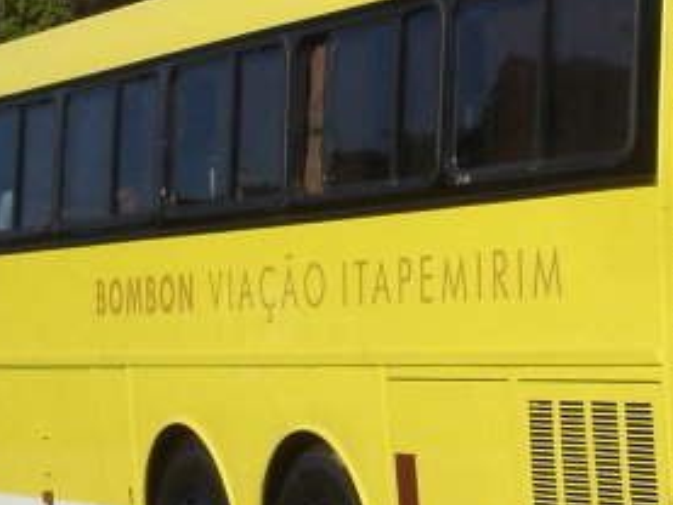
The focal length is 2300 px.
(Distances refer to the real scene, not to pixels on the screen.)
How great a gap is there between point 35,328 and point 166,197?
6.08 feet

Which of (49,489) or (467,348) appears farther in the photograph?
(49,489)

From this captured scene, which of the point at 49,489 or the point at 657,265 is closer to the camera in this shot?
the point at 657,265

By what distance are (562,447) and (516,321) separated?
0.57 meters

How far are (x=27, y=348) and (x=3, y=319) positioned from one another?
429mm

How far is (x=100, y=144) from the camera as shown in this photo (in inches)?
506

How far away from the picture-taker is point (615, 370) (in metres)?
8.36

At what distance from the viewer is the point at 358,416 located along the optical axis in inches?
398

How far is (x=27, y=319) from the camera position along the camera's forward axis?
1362 centimetres

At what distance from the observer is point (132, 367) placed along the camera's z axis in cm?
1235

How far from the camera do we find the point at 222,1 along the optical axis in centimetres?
1168

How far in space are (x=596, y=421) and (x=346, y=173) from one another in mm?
2284

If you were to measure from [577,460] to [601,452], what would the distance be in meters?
0.17

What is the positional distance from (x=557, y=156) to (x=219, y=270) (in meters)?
3.01

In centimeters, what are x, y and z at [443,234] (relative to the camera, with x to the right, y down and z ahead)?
(44, -8, 949)

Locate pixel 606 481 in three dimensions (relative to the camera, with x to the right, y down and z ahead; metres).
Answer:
(0.99, 0.85, 8.43)

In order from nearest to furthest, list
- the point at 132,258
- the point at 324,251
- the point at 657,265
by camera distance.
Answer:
the point at 657,265 → the point at 324,251 → the point at 132,258

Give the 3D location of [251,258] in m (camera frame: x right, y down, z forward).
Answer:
(-0.41, 0.03, 11.12)

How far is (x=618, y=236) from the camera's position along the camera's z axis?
837 centimetres

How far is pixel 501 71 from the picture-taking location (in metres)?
9.21

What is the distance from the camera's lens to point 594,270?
27.9 ft

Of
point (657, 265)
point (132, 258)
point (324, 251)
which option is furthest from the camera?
point (132, 258)
